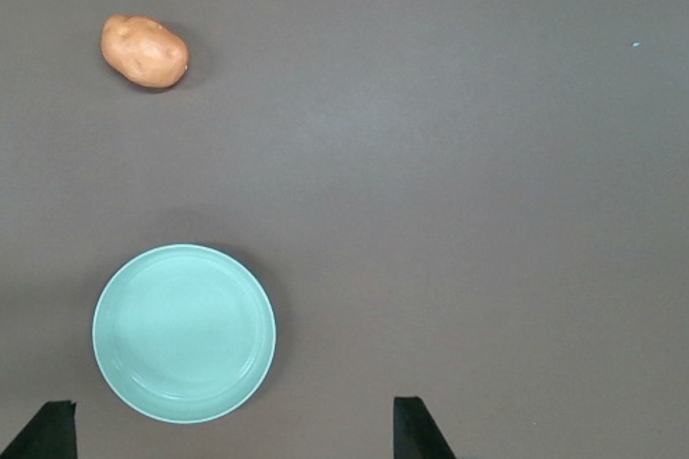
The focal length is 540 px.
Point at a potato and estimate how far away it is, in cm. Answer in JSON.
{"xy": [145, 50], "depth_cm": 53.6}
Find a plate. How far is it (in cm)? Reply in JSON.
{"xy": [186, 332], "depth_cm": 60.2}
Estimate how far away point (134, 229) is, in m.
0.60
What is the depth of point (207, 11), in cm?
58.9
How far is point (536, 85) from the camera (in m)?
0.60
